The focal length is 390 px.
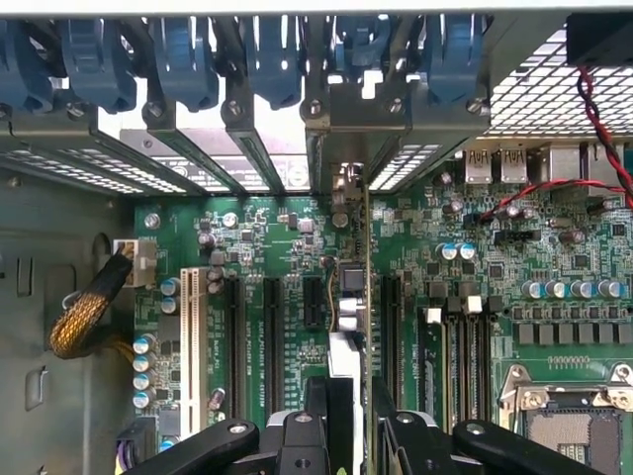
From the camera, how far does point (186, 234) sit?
0.208 metres

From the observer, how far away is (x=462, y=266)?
20.7 cm

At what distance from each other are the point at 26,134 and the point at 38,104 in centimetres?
1.0

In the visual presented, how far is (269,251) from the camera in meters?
0.208

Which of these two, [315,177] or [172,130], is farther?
[315,177]

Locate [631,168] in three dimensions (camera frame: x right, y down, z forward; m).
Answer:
(0.164, -0.038, 0.200)

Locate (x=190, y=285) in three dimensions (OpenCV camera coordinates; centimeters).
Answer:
(-6.3, 2.2, 19.4)

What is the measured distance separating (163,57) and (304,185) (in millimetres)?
114

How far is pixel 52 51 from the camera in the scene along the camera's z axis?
92mm

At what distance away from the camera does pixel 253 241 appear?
20.8 centimetres

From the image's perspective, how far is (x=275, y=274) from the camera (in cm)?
20.8

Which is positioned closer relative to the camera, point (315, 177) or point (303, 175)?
point (315, 177)

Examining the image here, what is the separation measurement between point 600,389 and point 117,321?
0.822 feet

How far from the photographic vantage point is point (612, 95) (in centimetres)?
13.0

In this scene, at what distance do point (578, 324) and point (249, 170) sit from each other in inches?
7.23

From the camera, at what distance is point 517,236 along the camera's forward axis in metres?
0.200

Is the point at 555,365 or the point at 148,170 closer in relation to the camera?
the point at 148,170
